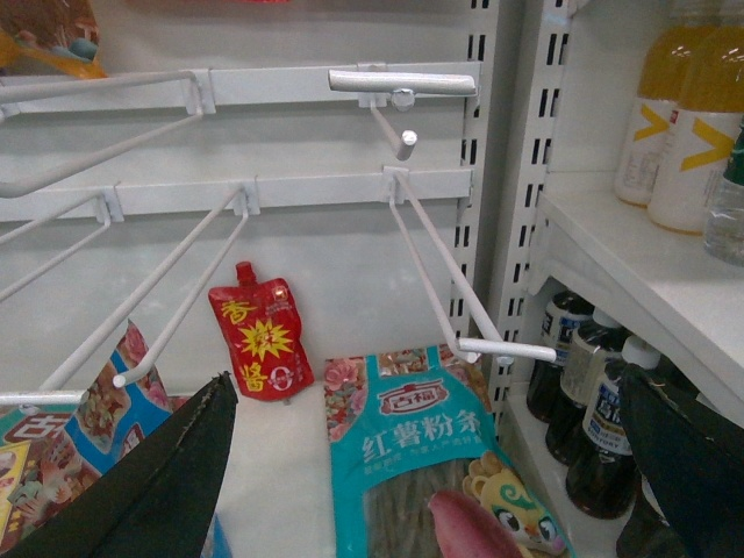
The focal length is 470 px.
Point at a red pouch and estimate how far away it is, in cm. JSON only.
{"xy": [257, 313], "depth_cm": 52.8}
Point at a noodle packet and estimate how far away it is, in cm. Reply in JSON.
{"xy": [416, 456], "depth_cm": 44.1}
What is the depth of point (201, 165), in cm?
44.1
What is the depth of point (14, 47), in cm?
35.5
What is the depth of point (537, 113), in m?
0.48
